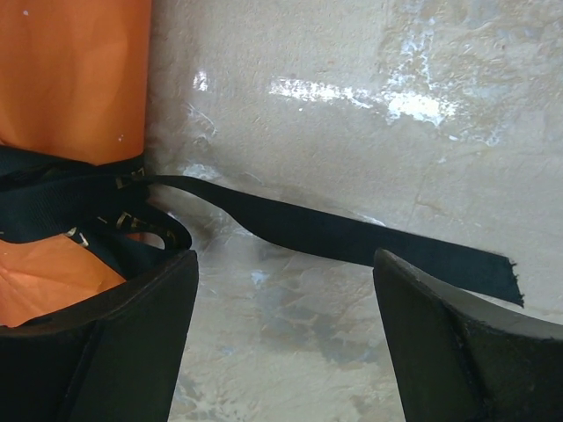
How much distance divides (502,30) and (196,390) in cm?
27.0

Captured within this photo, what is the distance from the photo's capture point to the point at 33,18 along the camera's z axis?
4.54 inches

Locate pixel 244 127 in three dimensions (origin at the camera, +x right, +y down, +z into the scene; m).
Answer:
(-0.024, -0.048, 0.185)

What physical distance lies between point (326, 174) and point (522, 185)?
107 mm

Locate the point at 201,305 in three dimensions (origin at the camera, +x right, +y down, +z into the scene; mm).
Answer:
(-53, 54, 210)

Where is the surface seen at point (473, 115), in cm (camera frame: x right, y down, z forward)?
(9.7, -5.3, 17.9)

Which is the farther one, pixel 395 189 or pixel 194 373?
pixel 194 373

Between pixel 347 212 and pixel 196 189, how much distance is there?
85mm

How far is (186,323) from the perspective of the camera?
133mm

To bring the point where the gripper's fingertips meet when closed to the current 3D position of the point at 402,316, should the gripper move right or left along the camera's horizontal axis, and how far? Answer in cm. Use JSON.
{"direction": "right", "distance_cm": 3.8}

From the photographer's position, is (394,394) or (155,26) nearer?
(155,26)

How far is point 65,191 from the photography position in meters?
0.138

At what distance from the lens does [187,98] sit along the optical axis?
182 mm

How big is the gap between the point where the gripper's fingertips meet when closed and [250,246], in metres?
0.054

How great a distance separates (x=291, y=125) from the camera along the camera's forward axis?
184 millimetres

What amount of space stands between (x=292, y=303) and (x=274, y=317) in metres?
0.015

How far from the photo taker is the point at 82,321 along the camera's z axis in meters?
0.073

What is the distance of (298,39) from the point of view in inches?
6.87

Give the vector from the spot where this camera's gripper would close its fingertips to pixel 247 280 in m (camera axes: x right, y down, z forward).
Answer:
(-0.023, 0.020, 0.055)

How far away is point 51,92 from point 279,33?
10.7 centimetres

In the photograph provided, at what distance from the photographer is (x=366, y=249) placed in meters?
0.195

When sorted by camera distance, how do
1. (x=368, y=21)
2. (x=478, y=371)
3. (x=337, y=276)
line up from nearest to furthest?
(x=478, y=371) → (x=368, y=21) → (x=337, y=276)

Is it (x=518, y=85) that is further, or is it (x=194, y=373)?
(x=194, y=373)

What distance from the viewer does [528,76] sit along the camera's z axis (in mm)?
174

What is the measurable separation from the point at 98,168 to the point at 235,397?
16.5 cm

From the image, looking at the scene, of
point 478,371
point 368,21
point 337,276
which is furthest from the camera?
point 337,276

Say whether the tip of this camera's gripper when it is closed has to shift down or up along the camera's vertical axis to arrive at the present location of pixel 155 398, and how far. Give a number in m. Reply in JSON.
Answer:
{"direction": "down", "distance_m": 0.036}
